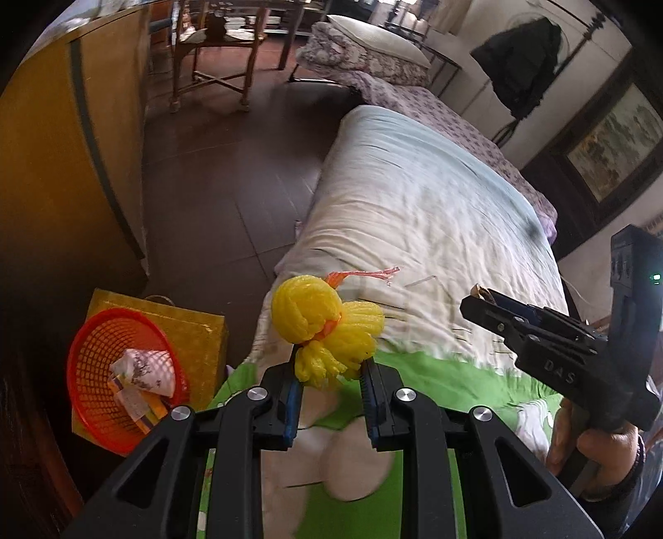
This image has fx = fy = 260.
Query: Give me the depth of the spot at pixel [261, 172]. Measure in m. No need to be exact.
Result: ~0.92 metres
Query: The spot at pixel [319, 262]: more than 0.53 metres from the lens or not? Return a boolean.
Result: false
Query: Which has the larger distance to the camera, the spot at pixel [462, 143] or the spot at pixel [303, 353]?
Result: the spot at pixel [462, 143]
Query: The spot at pixel [159, 279] is how far from the camera (m)? No need to be exact.
Result: ~0.63 metres
Query: From the camera, how far is the spot at pixel [493, 147] (m)? No need to be exact.
Result: ~1.08 metres
Query: The spot at pixel [352, 487]: more than 0.08 metres from the lens or not? Return a boolean.
Result: true
